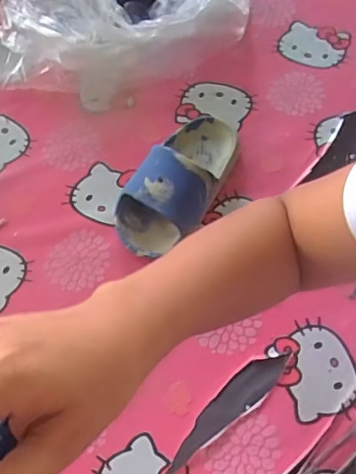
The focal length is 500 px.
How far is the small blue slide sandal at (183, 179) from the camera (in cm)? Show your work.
Opposite edges: (223, 122), (129, 250)
True size ≈ 16.0 cm
Size in pixels = √((223 − 129)² + (250 − 122)²) = 159 px
Distance from the camera = focal length × true size ÷ size in pixels = 500 × 16.0 ÷ 159 = 50.3 cm
